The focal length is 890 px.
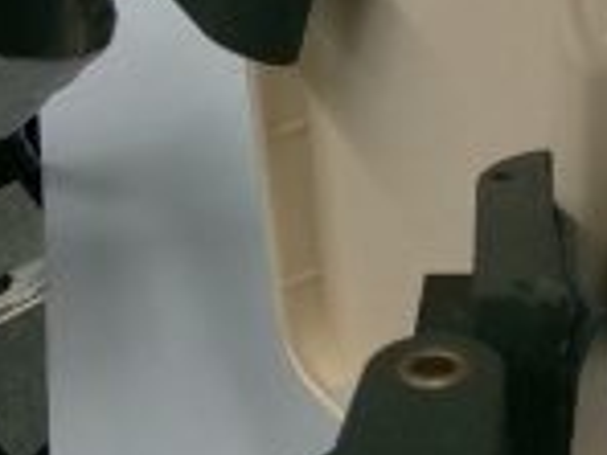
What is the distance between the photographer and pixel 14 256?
1.801 metres

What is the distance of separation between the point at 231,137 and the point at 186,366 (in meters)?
0.104

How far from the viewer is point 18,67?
24.7cm

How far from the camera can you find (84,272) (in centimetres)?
34.3

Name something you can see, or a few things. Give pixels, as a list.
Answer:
- case [469,96]

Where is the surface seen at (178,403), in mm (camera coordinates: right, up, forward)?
(-34, -51, 280)

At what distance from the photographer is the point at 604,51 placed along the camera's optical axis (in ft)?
0.238

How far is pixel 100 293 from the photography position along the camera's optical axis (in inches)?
13.01

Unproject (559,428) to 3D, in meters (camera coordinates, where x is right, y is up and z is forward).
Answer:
(0.021, -0.016, 0.071)

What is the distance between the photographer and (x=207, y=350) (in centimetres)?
28.8

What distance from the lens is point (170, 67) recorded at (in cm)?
41.4

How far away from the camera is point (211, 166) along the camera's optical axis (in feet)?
1.152

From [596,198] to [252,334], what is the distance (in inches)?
8.23

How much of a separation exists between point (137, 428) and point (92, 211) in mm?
112

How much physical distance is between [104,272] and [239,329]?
7.2 cm
